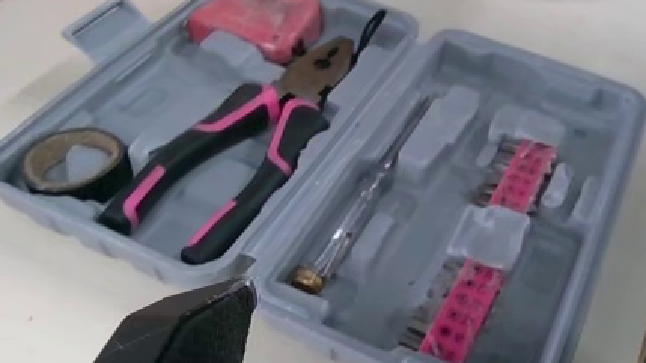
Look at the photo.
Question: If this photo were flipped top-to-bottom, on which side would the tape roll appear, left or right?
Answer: Left.

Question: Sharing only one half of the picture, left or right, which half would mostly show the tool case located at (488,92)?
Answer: Right.

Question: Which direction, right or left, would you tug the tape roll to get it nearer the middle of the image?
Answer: Right.

